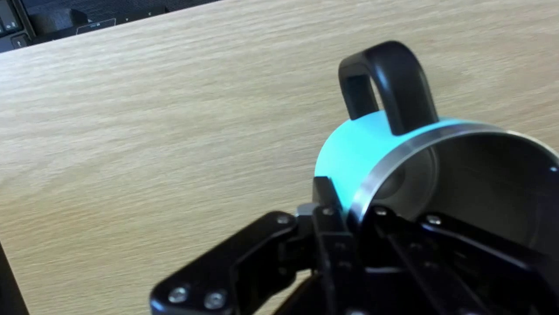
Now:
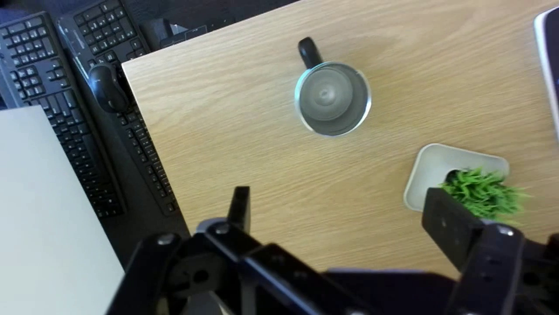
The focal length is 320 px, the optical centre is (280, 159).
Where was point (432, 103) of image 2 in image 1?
hidden
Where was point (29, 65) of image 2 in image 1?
out of view
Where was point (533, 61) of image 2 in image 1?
out of view
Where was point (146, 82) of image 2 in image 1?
out of view
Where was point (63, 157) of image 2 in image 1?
out of view
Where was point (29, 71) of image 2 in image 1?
out of view
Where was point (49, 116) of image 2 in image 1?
out of view
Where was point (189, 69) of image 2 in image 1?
[64, 94]
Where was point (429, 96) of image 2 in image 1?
hidden
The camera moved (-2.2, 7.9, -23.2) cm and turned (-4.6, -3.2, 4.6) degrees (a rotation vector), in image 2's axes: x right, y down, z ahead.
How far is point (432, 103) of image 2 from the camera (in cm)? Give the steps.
Same point in image 1: hidden, so can't triangulate
Depth ≈ 48.8 cm
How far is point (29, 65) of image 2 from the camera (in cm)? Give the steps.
Same point in image 1: out of view, so can't triangulate
Depth ≈ 65.1 cm
